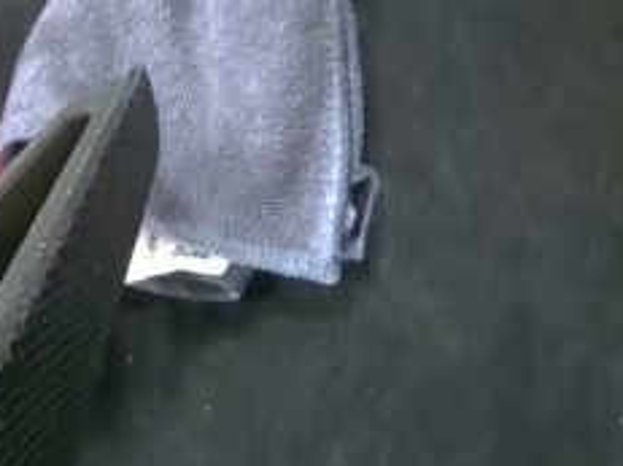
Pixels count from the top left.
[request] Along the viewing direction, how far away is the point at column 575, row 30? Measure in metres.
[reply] 0.227m
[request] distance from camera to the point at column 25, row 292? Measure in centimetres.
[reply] 9.1cm
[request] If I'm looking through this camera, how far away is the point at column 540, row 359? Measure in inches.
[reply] 8.4in
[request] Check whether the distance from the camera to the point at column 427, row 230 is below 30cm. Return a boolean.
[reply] True
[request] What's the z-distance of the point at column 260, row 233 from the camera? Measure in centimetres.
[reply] 22.2cm
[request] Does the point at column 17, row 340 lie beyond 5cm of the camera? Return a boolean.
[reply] True
